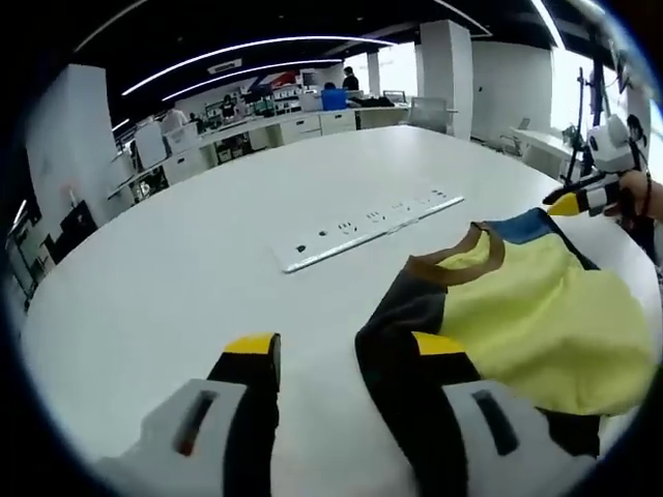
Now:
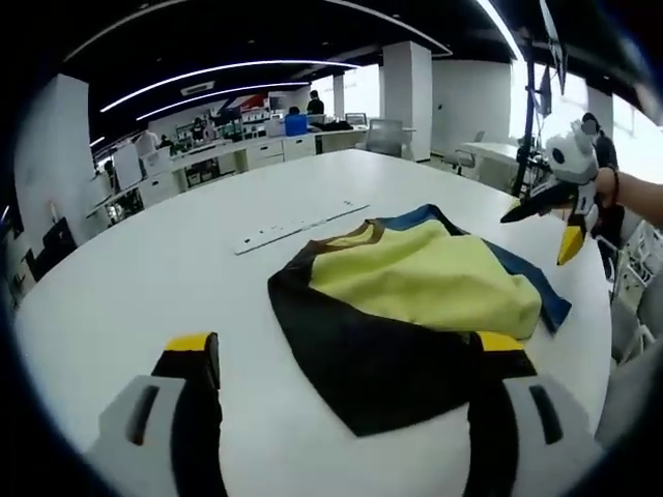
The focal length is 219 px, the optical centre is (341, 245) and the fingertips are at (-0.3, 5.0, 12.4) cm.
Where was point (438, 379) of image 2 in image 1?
out of view
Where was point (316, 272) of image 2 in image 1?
[448, 328]
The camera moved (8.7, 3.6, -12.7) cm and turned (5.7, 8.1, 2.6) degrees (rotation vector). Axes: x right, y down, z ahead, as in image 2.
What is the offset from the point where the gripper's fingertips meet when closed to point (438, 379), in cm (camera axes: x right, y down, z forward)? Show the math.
Same point in image 1: out of view, so can't triangulate
Depth ≈ 14.8 cm
Right of the camera ≈ 8.3 cm
Down from the camera ≈ 11.5 cm
Offset = (right, down, depth) − fingertips = (8.3, 11.5, 14.8) − (-0.3, 5.0, 12.4) = (8.6, 6.5, 2.4) cm
Would the fingertips close on that exact spot? no
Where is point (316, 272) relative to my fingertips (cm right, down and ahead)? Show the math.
Same point in image 1: (448, 328)
Lens distortion: too large to triangulate
Depth ≈ 26.3 cm
Right of the camera ≈ -3.0 cm
Down from the camera ≈ 3.4 cm
Offset = (right, down, depth) − fingertips = (-3.0, 3.4, 26.3) − (-0.3, 5.0, 12.4) = (-2.7, -1.6, 13.9) cm
Would the fingertips close on that exact spot? no
